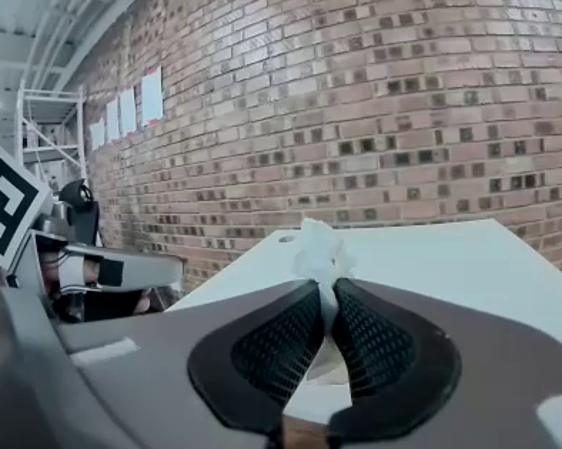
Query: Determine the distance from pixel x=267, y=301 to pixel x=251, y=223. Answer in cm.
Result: approximately 87 centimetres
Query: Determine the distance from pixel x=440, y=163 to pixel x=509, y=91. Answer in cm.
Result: approximately 35 centimetres
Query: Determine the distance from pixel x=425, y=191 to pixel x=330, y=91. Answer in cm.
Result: approximately 48 centimetres
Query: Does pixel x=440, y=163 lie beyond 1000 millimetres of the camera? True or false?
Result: false
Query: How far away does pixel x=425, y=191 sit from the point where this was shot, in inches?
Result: approximately 23 inches
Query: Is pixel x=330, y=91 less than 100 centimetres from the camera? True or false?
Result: true
